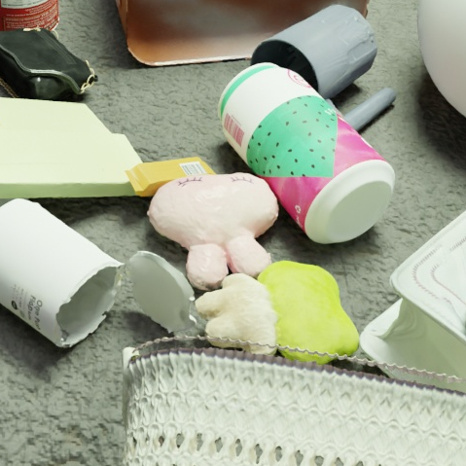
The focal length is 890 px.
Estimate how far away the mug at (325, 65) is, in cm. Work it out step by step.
Endpoints: (278, 33), (392, 104)
Real span ≈ 13.2 cm
Span in the image = √((392 - 278)² + (104 - 33)²) = 134 px
Depth = focal length × real span / span in the image = 890 × 13.2 / 134 = 87.7 cm
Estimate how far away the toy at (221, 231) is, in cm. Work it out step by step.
Endpoints: (147, 216), (278, 216)
Real span ≈ 10.7 cm
Span in the image = 278 - 147 = 131 px
Depth = focal length × real span / span in the image = 890 × 10.7 / 131 = 72.7 cm
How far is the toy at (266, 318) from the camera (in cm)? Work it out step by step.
Endpoints: (195, 304), (357, 331)
Real span ≈ 12.3 cm
Span in the image = √((357 - 195)² + (331 - 304)²) = 164 px
Depth = focal length × real span / span in the image = 890 × 12.3 / 164 = 66.8 cm
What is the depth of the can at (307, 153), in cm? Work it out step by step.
Endpoints: (232, 78), (372, 225)
Real span ≈ 17.7 cm
Span in the image = √((372 - 232)² + (225 - 78)²) = 203 px
Depth = focal length × real span / span in the image = 890 × 17.7 / 203 = 77.6 cm
